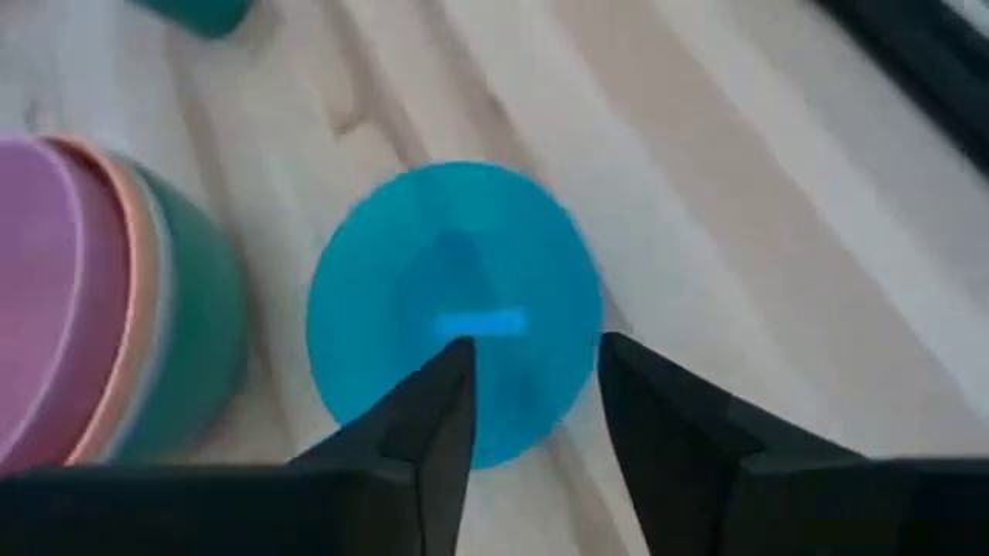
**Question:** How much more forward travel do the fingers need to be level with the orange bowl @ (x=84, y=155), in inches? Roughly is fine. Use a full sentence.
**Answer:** For the fingertips to be even with the orange bowl @ (x=84, y=155), the arm must advance 4 in.

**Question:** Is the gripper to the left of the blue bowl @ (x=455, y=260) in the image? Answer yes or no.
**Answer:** No.

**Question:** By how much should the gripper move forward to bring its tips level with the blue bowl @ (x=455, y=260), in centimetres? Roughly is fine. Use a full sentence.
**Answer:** In the pointing direction, the distance still to close between the jaws and the blue bowl @ (x=455, y=260) is 12 cm.

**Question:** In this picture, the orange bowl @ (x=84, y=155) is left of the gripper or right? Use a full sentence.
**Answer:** Horizontally, the orange bowl @ (x=84, y=155) is offset from the gripper to the left.

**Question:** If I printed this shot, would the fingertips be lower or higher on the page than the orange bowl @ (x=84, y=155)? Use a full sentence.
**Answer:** The fingertips are lower in the shot.

